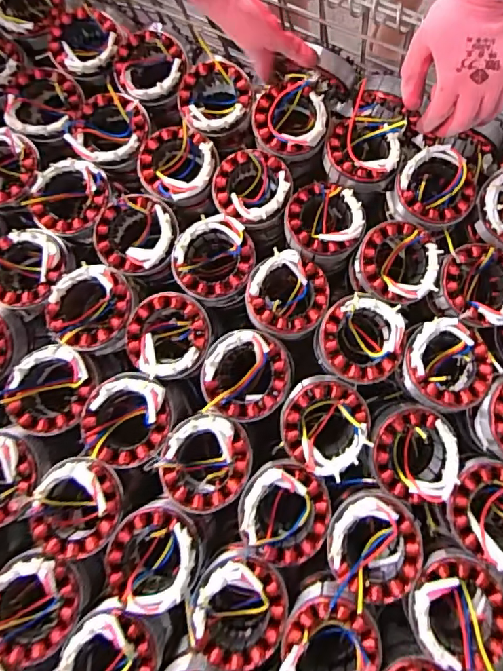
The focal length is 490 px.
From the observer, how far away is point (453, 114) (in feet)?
1.289

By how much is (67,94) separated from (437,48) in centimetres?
42.6

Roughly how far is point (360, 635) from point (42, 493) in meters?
0.323

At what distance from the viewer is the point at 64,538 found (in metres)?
0.556

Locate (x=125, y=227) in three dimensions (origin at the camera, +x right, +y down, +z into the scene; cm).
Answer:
(-14.4, -13.3, 58.2)

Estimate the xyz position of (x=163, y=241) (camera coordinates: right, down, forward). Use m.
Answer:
(-0.091, -0.106, 0.527)

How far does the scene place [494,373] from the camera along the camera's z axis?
1.573 feet

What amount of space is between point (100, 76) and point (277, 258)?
0.319m

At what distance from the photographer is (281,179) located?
50.5 centimetres

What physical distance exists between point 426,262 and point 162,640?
1.455 ft

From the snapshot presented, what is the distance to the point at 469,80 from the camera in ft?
1.193

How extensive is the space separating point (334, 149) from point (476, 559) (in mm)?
419

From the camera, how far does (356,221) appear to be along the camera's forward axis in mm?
490

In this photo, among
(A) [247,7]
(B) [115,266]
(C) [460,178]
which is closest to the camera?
(A) [247,7]

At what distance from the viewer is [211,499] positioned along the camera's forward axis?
52.5cm

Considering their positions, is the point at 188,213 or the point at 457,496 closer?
the point at 457,496

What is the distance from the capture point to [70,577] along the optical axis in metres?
0.551

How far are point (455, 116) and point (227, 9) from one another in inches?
9.25

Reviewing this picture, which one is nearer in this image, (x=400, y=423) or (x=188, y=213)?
(x=400, y=423)

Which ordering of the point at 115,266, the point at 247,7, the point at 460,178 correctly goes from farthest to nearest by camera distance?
1. the point at 115,266
2. the point at 460,178
3. the point at 247,7

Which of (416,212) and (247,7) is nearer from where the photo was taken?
(247,7)

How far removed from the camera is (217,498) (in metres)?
0.522

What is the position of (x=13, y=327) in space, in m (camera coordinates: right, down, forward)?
(-0.247, -0.020, 0.569)
